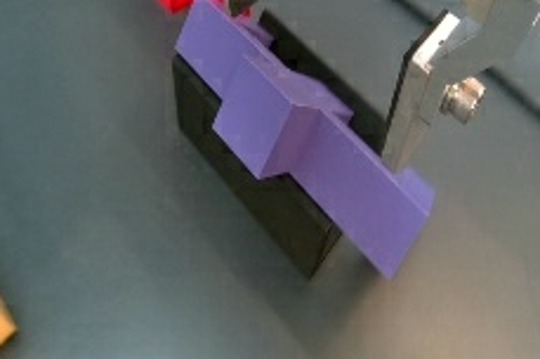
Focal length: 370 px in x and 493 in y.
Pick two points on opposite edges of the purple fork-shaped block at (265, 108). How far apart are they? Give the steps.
Real size ≈ 15.3 cm
Edges: (183, 35), (411, 240)
Apparent size = √((411 - 183)² + (240 - 35)²) = 307 px
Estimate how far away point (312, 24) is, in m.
0.33
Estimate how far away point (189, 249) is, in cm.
21.9
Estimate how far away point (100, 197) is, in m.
0.23
